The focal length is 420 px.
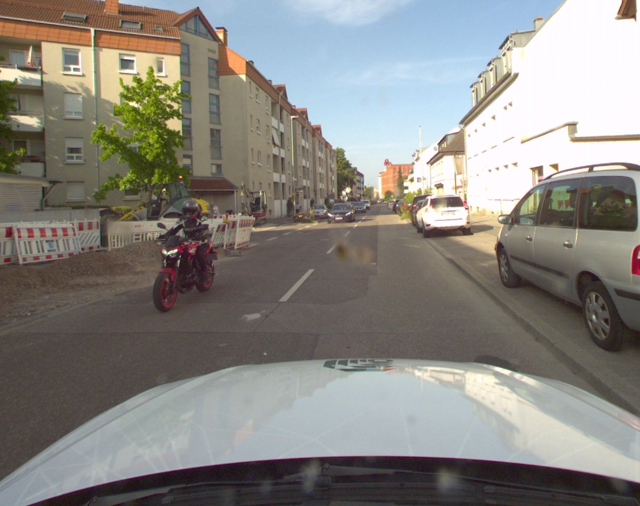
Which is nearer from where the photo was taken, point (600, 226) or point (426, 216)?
point (600, 226)

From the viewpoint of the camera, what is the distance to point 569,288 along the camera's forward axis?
4.47 m

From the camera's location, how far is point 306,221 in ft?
108

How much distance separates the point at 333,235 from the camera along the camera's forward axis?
19.0 m

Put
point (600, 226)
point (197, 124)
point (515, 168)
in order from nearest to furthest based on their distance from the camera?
point (600, 226), point (515, 168), point (197, 124)

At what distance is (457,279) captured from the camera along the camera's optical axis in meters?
7.98

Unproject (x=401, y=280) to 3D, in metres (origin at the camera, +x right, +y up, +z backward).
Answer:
(1.59, -0.49, -8.08)

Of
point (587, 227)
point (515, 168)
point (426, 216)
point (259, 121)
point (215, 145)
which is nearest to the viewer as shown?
point (587, 227)

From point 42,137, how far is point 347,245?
23.8 metres

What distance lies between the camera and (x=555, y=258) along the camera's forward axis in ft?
15.0

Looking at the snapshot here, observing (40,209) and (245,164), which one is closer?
(40,209)

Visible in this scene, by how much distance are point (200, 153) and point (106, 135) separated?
1037 cm

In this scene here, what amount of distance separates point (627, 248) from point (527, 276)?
2567 mm

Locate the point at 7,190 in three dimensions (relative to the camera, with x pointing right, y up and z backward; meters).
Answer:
(-9.44, 1.96, -13.63)

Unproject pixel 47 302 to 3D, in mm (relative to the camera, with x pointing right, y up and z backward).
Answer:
(-4248, -730, -7231)

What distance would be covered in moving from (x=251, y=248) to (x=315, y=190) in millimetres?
56160

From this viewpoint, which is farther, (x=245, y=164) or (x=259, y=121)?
(x=259, y=121)

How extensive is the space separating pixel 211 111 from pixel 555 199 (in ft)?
112

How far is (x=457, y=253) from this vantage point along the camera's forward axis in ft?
37.7

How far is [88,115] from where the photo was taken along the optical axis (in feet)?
89.9

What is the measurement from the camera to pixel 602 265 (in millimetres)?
3724

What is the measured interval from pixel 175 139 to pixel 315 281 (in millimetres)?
21211

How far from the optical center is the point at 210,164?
3367 centimetres
